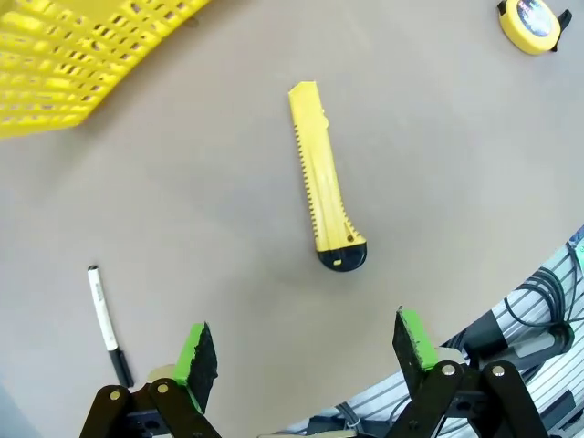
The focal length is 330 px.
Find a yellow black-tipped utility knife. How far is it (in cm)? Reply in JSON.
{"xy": [323, 177], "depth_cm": 23.5}
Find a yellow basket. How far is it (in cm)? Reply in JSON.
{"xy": [74, 65], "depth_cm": 16.9}
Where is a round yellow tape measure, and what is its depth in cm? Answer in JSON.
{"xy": [532, 23], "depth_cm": 18.6}
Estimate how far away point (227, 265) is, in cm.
26.6
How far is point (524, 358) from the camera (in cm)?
35.1
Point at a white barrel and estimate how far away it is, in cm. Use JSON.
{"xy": [108, 320], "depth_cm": 28.5}
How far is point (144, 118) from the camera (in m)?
0.253
